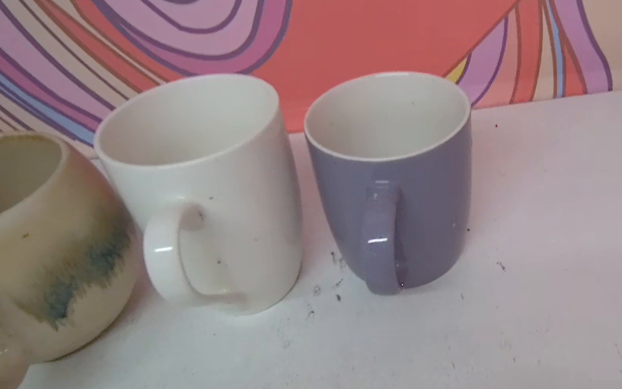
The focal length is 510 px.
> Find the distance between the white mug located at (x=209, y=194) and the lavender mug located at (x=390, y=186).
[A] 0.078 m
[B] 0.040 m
A
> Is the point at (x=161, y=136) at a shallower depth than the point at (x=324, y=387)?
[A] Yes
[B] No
B
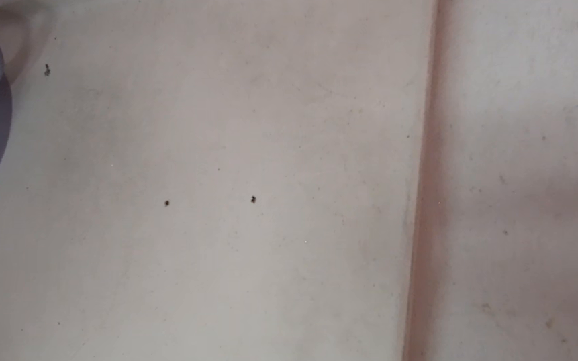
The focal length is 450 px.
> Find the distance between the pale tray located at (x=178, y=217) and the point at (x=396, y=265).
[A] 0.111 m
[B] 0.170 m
A
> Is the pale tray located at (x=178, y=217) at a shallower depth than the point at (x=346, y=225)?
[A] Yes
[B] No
B
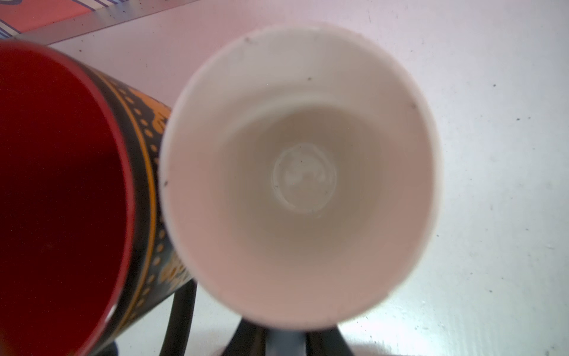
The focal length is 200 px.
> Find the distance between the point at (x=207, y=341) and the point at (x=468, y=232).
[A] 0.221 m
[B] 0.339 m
A
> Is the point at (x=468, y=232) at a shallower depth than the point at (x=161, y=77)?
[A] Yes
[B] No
A
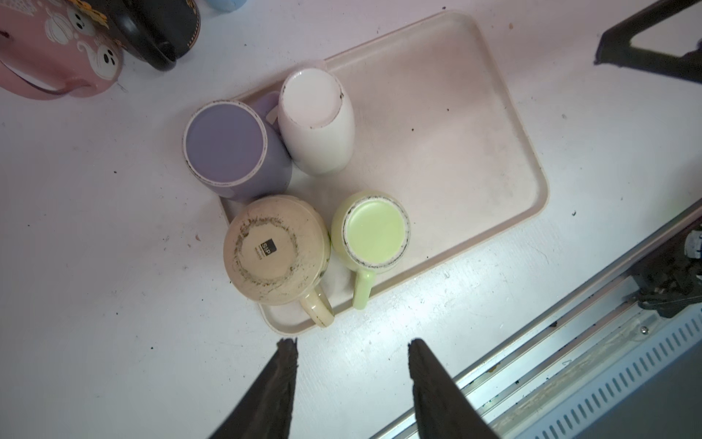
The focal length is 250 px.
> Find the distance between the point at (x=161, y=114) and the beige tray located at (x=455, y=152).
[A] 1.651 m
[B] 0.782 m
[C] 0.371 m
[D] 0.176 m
C
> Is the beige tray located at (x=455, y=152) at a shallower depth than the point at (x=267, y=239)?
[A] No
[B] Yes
A
